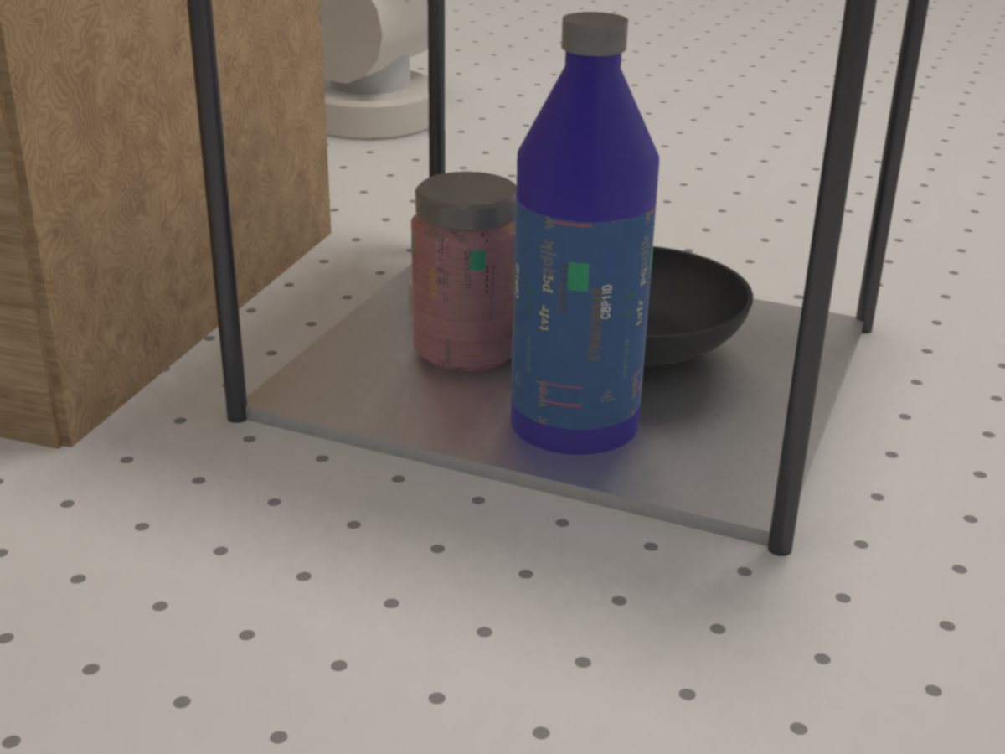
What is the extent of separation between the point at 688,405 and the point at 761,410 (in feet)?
0.130

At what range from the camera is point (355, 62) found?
1.089 metres

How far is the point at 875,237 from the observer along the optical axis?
76.5 centimetres

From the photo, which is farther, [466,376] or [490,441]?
[466,376]

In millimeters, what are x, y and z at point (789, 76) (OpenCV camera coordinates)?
(301, -315, 1335)

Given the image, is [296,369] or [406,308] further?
[406,308]

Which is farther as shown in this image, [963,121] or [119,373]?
[963,121]

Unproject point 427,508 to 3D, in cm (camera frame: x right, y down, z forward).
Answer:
(-3.6, 6.4, 61.6)

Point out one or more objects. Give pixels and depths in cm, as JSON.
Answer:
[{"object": "jar", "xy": [463, 270], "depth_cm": 68.7}]

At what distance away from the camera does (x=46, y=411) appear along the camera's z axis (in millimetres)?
648

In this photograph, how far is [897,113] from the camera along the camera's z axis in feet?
2.392

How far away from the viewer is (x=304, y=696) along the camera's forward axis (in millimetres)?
499

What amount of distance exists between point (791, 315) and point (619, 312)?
22.3 cm

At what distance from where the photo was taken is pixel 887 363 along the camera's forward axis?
0.760 metres

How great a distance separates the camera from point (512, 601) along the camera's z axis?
21.81 inches

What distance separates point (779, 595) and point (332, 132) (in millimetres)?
693

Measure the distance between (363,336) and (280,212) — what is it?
13.4 centimetres

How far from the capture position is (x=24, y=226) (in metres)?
0.602
